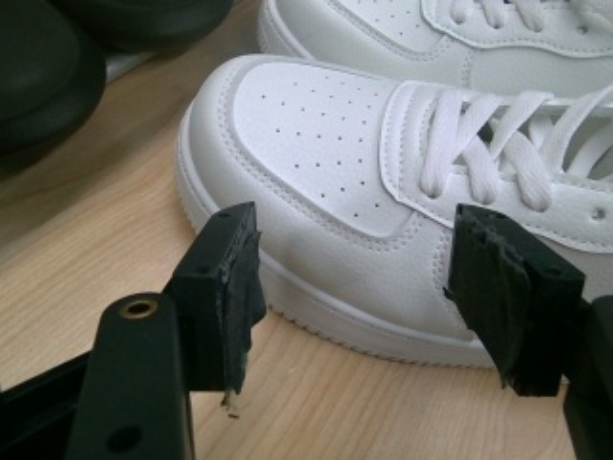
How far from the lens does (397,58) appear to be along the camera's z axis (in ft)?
0.623

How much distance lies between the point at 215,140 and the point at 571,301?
11.6 centimetres

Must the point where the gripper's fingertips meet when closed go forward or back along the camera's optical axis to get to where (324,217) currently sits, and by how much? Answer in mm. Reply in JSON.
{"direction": "forward", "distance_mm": 25}

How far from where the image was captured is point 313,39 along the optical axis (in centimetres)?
19.4

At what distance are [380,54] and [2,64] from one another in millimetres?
150

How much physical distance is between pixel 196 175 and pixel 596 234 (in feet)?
0.433

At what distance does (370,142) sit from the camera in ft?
0.448

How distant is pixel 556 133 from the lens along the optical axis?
0.130 metres

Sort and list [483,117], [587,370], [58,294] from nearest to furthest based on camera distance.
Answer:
[587,370] → [483,117] → [58,294]

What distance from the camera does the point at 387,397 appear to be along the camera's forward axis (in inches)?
6.53

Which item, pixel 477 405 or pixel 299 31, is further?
pixel 299 31

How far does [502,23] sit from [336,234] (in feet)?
0.457

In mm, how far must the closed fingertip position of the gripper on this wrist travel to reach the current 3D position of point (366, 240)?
24

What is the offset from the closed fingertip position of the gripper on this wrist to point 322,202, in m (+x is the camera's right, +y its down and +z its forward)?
(-0.007, -0.011, 0.025)

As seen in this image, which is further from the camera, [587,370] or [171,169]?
[171,169]

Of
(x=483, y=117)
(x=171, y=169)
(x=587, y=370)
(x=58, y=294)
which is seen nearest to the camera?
(x=587, y=370)

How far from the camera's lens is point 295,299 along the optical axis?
15.2 cm

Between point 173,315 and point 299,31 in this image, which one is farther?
point 299,31

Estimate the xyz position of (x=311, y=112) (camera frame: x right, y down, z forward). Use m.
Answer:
(0.002, -0.041, 0.144)

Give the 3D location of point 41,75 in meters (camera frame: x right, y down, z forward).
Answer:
(-0.098, -0.057, 0.154)

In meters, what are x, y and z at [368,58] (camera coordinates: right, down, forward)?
(0.029, -0.079, 0.190)

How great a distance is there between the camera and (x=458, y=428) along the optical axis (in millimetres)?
167

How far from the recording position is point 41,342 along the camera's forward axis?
14.8 cm

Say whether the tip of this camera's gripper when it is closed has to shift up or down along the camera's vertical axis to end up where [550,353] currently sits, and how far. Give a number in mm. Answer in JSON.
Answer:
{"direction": "down", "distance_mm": 20}

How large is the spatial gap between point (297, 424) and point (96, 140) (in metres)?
0.150

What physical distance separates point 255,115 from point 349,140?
34 mm

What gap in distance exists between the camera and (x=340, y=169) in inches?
5.37
